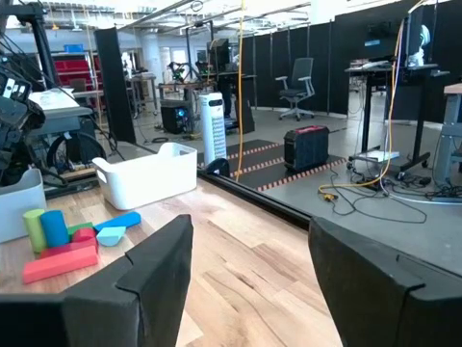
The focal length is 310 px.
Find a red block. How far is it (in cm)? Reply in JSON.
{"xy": [59, 264], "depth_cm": 41.5}
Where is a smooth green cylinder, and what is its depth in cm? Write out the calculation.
Pixel: (31, 216)
Opposite edges: (33, 210), (36, 253)
Span in the image = √((36 − 33)² + (253 − 210)²) = 43 px
True span ≈ 6.6 cm
Distance from the camera = focal length × true span ÷ span in the image = 310 × 6.6 ÷ 43 = 47.6 cm
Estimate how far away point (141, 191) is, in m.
0.610
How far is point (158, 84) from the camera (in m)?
5.213
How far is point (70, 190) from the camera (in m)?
0.725
